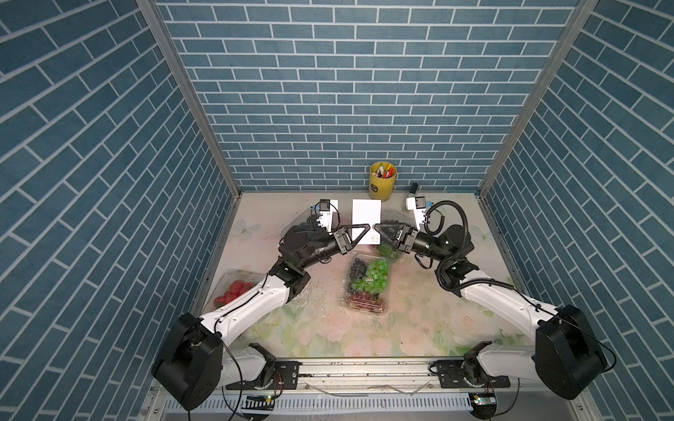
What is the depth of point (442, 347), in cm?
80.9
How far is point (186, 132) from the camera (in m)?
0.901
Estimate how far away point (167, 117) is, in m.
0.803
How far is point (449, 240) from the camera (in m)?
0.581
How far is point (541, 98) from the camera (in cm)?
89.8
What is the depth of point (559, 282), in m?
0.822
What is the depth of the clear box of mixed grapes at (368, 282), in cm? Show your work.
Opposite edges: (366, 311), (369, 254)
Real size ≈ 20.3 cm
Size in the image = √((369 - 366)² + (311 - 254)²) = 57 px
Focal length ≈ 260 px
Depth = focal length · real size / size in the image = 260 · 20.3 / 57 = 92.6 cm
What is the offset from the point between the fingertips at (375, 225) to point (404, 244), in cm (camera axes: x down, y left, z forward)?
4.5, -6.5, -5.1
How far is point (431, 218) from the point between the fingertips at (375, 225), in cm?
14.8
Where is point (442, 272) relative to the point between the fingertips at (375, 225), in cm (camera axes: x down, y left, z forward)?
11.2, -15.5, -6.3
